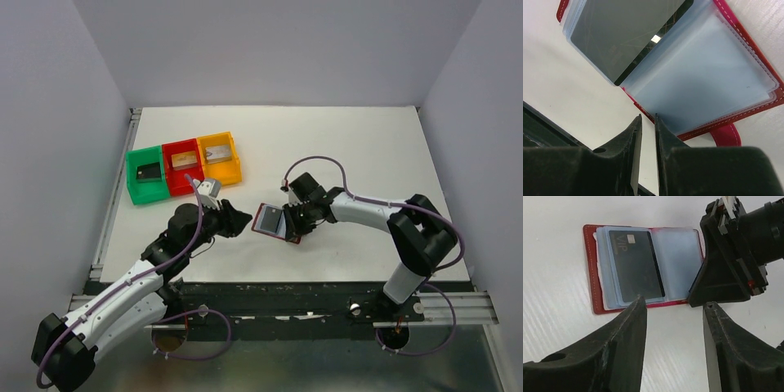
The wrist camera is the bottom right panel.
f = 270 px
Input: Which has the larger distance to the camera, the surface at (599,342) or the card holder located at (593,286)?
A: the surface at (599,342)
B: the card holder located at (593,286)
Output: B: the card holder located at (593,286)
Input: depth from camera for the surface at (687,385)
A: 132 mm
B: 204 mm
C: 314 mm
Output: C: 314 mm
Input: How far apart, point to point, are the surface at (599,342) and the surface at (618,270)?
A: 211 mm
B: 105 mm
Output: A: 211 mm
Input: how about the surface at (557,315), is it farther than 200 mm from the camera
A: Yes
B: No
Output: A: Yes
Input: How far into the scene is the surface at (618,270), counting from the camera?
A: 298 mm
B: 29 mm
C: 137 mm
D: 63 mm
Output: A: 298 mm
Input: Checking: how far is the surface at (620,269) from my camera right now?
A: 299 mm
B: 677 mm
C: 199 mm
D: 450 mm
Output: A: 299 mm
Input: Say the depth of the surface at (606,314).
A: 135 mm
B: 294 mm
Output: B: 294 mm
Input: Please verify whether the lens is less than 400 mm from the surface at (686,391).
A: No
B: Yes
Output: B: Yes
